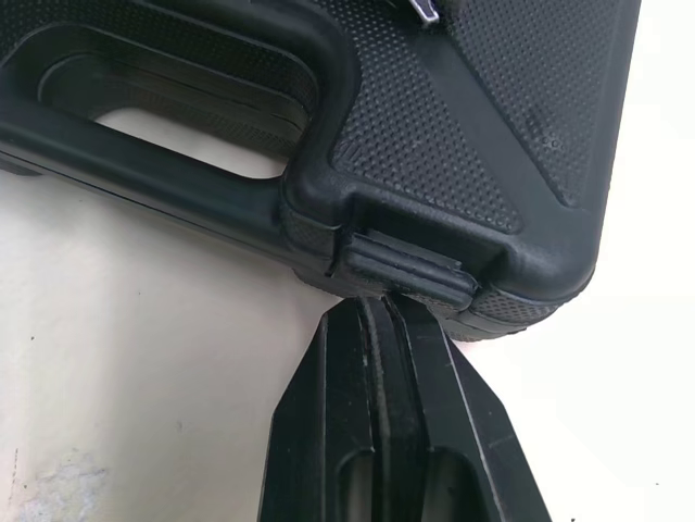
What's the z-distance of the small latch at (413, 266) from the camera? 8.9 centimeters
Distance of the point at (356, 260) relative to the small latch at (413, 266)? 1.2 centimeters
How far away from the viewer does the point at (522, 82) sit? 9.5 centimeters
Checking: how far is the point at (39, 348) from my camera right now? 11.2 centimeters
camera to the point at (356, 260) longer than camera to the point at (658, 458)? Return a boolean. False
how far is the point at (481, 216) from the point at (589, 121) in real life 3.8 centimeters
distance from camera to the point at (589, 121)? 9.5 centimeters
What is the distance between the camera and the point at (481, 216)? 8.3 centimeters
